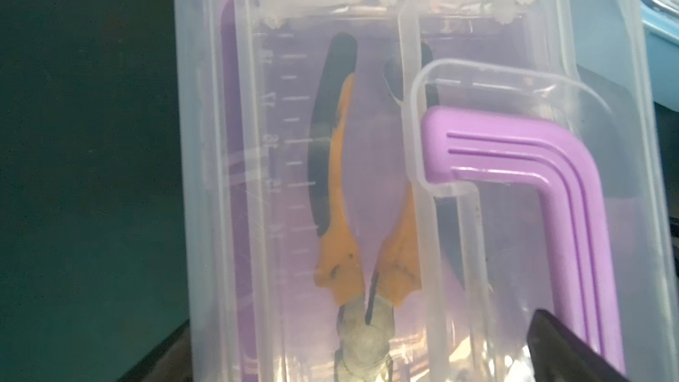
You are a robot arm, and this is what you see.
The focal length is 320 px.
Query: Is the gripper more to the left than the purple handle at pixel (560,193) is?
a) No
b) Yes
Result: b)
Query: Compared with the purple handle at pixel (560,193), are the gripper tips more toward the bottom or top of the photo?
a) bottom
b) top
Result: a)
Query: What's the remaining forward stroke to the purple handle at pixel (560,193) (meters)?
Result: 0.005 m
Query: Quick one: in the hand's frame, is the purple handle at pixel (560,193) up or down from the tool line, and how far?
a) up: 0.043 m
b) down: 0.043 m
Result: a)
